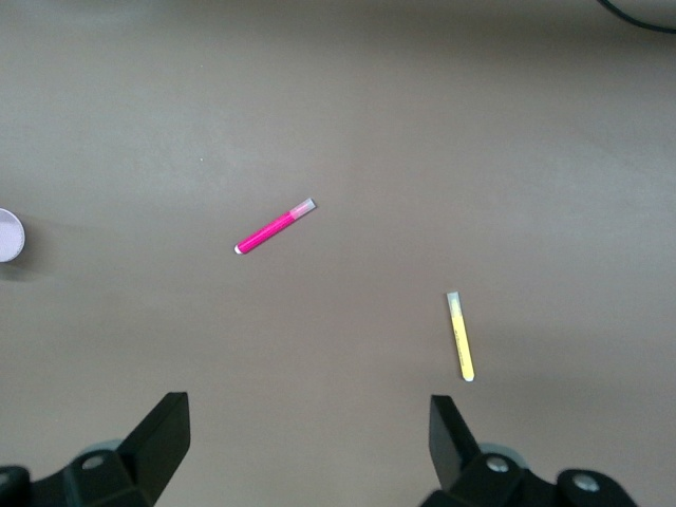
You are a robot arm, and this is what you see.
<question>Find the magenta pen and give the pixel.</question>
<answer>column 275, row 226</answer>
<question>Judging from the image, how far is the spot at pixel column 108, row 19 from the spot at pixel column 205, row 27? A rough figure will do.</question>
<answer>146 millimetres.</answer>
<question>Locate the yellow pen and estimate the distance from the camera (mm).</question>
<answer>column 459, row 336, 597 millimetres</answer>
